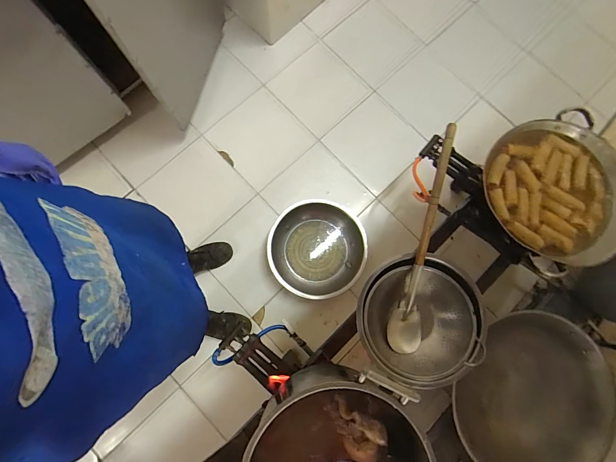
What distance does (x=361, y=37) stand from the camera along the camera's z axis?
5.213 feet

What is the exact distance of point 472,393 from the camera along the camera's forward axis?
130.7 centimetres

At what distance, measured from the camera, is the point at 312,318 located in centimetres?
134.5

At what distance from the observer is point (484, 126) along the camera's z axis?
4.922ft

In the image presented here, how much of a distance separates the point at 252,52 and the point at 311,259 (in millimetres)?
1017

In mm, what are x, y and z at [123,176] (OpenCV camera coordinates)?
(-801, -238, 1381)

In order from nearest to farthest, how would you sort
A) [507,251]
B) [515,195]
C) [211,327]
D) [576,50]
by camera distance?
[515,195] → [507,251] → [211,327] → [576,50]

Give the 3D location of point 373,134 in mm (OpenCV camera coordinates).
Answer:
(304, -448, 1486)

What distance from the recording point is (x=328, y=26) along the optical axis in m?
1.611

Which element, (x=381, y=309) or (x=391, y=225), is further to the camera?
(x=391, y=225)

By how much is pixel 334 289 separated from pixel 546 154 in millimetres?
873

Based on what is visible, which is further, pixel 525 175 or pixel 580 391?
pixel 580 391

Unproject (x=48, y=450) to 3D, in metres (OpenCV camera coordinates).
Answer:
(-0.267, 0.226, 0.328)

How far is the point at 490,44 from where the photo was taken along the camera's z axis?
1.599 meters

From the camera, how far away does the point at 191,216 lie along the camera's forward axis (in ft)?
4.578

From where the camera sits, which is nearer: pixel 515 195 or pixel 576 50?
pixel 515 195

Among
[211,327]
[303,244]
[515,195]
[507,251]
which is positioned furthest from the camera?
[303,244]

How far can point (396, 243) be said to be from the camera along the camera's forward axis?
1425 millimetres

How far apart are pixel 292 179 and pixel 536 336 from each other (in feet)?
3.875

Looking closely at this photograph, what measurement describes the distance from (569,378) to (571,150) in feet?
2.643

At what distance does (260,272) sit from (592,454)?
4.312 feet

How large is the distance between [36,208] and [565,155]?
1310 mm

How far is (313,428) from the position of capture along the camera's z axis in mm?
801
